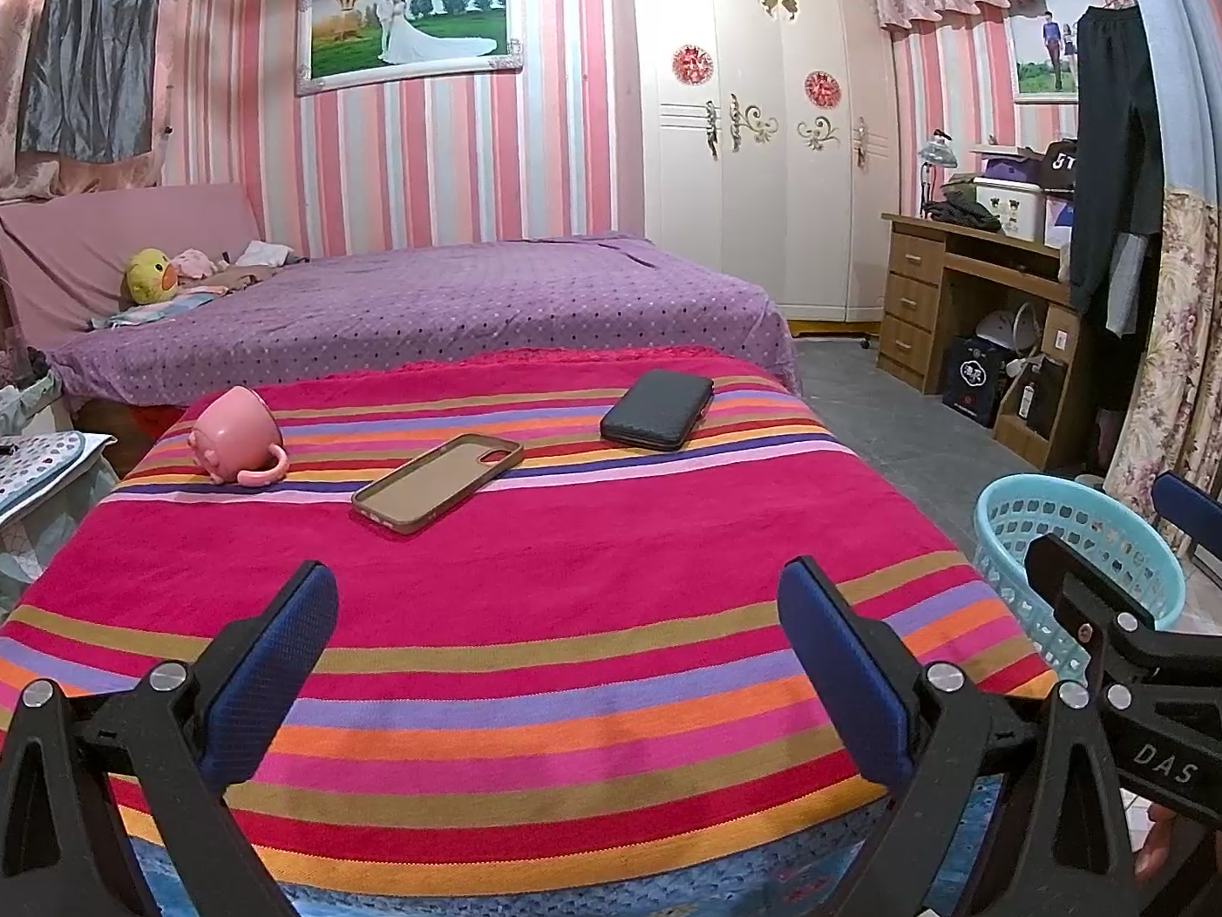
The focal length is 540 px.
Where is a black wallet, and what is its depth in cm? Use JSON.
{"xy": [657, 410], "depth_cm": 51.8}
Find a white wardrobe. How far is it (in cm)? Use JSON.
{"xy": [764, 131], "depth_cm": 232.0}
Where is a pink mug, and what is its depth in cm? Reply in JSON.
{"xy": [237, 436], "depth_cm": 42.1}
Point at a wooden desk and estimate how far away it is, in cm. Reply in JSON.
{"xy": [965, 296], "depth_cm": 174.1}
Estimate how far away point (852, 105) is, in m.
2.268
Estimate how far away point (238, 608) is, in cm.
28.6
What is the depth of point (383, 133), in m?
2.708
